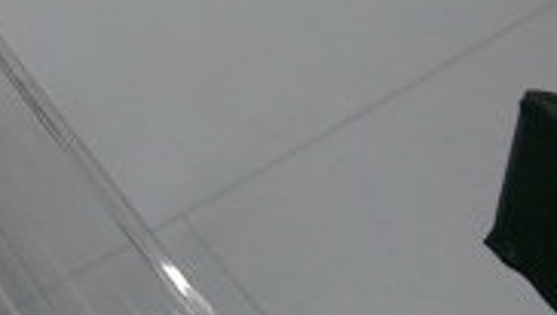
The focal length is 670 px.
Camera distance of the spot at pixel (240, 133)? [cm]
21.7 centimeters
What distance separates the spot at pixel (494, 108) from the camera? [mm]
262 millimeters
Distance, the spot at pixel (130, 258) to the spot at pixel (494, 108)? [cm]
15.3 centimeters
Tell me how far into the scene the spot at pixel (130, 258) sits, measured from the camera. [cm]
17.8 centimeters
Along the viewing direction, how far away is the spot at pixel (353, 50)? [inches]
10.2 inches
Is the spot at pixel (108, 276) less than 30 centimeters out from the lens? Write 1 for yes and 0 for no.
1
